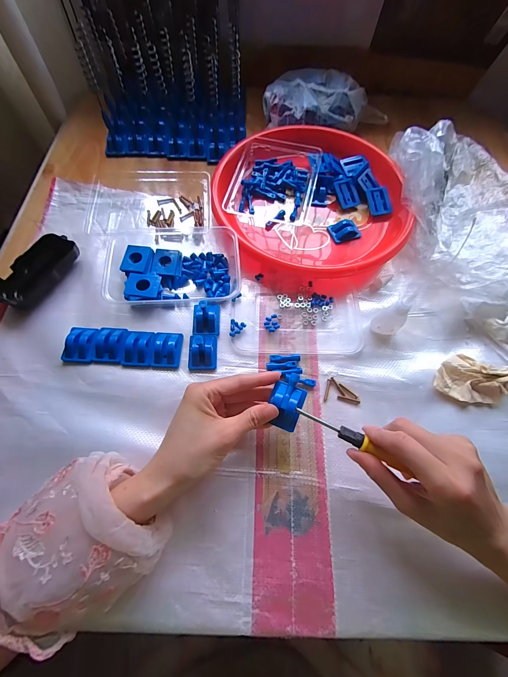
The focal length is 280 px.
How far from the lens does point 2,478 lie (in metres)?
0.287

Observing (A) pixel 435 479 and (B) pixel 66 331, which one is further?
(B) pixel 66 331

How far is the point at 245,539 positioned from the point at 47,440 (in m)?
0.230

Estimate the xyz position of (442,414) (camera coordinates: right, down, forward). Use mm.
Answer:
(220, 89, 328)

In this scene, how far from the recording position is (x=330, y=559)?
0.876 feet

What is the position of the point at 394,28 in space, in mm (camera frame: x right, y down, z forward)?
(255, -563, 511)

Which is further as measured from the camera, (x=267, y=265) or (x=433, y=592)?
(x=267, y=265)

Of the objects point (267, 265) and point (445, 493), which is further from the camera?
point (267, 265)

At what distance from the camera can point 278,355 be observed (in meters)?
0.343

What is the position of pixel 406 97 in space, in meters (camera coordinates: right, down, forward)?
(0.335, -0.529, 0.618)

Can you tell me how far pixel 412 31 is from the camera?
50.8 centimetres

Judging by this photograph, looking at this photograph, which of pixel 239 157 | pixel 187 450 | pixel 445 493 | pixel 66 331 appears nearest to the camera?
pixel 445 493

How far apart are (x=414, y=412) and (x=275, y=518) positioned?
0.643 feet

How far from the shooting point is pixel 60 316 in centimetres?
36.2

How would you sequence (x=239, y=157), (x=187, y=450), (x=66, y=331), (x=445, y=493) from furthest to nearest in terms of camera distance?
(x=239, y=157) → (x=66, y=331) → (x=187, y=450) → (x=445, y=493)

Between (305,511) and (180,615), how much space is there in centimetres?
14.2

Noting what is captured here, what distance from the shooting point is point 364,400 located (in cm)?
33.1

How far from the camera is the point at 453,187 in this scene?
429 mm

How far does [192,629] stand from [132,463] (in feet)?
0.499

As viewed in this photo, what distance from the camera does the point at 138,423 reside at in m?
0.313

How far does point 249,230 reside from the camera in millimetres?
424

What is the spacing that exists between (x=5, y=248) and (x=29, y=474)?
0.315 m

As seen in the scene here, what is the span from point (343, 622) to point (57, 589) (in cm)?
23.5
